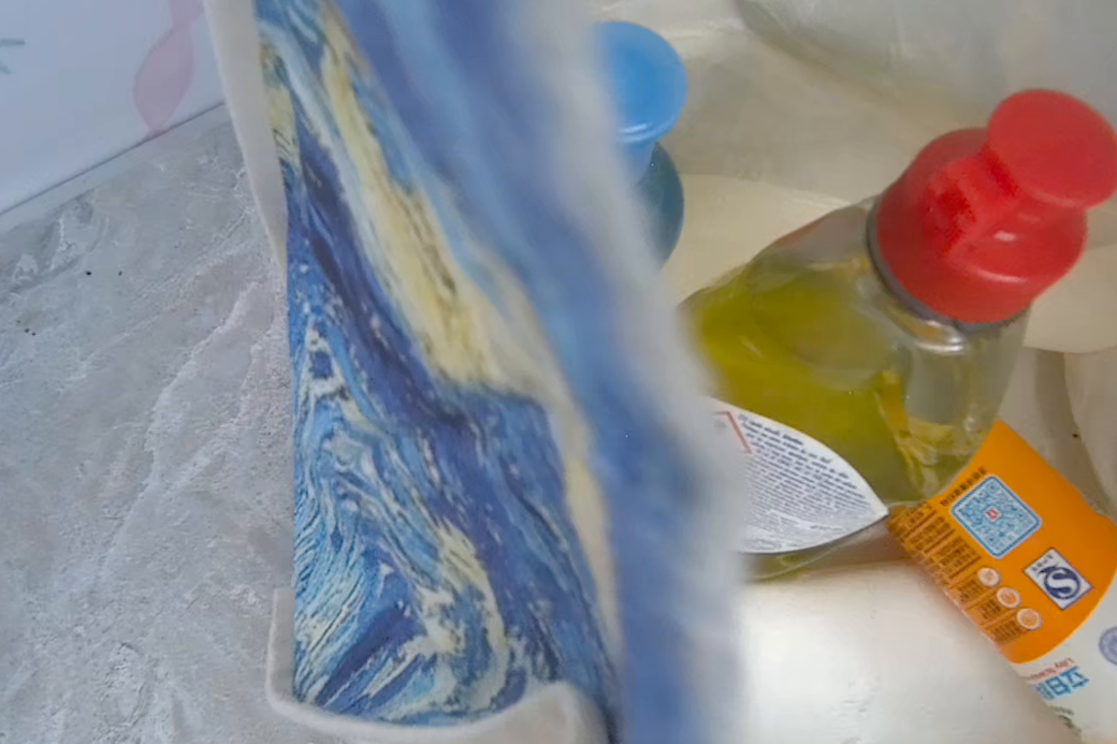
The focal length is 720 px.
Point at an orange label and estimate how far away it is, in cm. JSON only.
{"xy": [1007, 540], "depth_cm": 23.4}
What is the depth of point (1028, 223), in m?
0.112
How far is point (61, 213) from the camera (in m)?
0.336
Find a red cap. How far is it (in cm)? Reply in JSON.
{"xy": [980, 218], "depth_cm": 11.4}
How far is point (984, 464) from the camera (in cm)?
24.0
